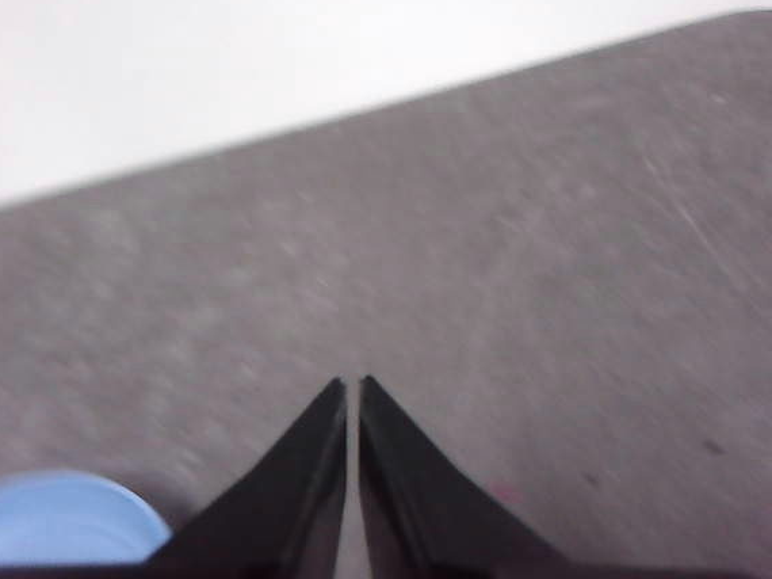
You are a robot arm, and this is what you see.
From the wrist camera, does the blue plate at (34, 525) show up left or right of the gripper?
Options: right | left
left
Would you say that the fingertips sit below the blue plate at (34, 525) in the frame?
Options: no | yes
no
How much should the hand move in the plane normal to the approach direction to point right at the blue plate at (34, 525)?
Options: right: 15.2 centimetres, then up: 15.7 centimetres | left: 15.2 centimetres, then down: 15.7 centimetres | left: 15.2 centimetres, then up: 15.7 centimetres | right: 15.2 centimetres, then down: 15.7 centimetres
left: 15.2 centimetres, then down: 15.7 centimetres
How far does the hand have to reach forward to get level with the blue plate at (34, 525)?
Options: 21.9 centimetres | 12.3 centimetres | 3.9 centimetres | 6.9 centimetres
12.3 centimetres
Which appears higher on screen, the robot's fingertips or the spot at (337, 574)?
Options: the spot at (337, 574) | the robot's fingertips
the robot's fingertips
